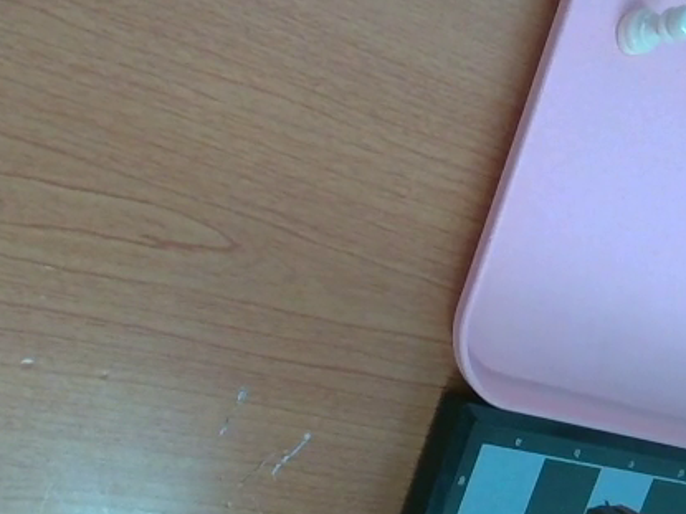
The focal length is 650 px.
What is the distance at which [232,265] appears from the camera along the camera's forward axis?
0.22m

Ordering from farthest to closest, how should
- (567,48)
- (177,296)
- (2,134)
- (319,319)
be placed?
(567,48) → (319,319) → (177,296) → (2,134)

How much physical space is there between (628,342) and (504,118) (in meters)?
0.12

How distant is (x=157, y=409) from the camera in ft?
0.71

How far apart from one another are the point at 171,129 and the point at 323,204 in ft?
0.19

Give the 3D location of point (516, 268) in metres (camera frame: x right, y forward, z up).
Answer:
(0.067, 0.263, -0.005)

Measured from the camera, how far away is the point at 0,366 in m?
0.19

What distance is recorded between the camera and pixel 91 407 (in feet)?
0.68

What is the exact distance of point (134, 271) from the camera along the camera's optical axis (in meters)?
0.21

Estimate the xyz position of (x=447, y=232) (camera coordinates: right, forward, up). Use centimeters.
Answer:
(3.9, 25.1, 0.9)

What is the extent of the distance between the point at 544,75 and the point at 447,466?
0.494 feet

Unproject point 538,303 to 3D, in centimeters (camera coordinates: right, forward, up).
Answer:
(7.8, 26.9, -1.9)

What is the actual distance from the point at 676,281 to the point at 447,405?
0.12 m

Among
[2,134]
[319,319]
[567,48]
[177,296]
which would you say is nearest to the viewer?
[2,134]

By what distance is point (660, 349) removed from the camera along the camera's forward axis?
0.985 ft

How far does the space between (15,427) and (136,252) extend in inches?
2.75

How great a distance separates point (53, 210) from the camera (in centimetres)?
19.4

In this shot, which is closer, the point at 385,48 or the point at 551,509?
the point at 385,48

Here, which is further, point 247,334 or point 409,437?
point 409,437

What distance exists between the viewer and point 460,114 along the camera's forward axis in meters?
0.25

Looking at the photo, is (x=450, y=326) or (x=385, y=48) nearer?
(x=385, y=48)

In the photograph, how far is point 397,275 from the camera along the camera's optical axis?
24.5cm

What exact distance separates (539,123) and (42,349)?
197 mm
